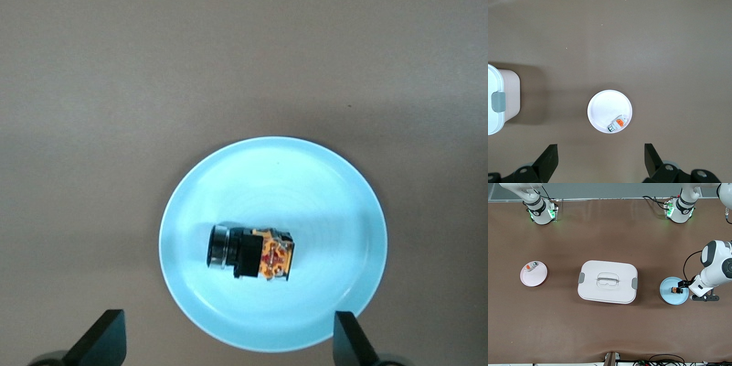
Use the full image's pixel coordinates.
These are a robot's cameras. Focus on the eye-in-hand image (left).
* **jaw alignment to the light blue plate near (341, 209):** Right 3.3 in, up 1.5 in
* **wrist-cam end effector alignment to the orange switch near (254, 253):** Right 0.5 in, up 0.3 in
* **the orange switch near (254, 253) ahead of fingertips along the tool axis:** 4.4 in
* **fingertips to the light blue plate near (341, 209) along approach axis:** 5.3 in
